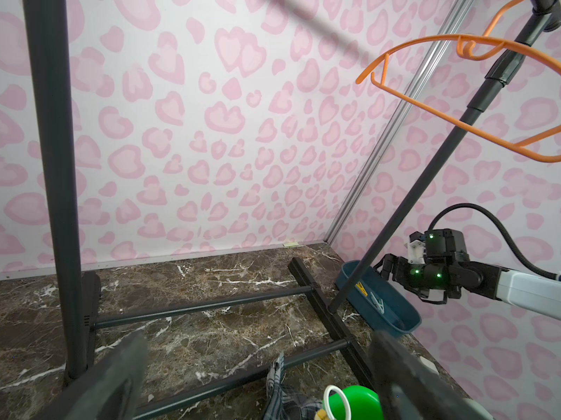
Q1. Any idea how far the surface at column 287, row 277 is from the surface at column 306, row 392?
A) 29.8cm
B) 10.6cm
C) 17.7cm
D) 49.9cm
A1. A

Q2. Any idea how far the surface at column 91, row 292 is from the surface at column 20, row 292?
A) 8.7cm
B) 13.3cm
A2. B

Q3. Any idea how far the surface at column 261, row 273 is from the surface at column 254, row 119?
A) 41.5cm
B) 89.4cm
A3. A

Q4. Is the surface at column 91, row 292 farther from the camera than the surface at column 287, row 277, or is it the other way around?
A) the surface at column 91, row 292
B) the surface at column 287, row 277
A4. B

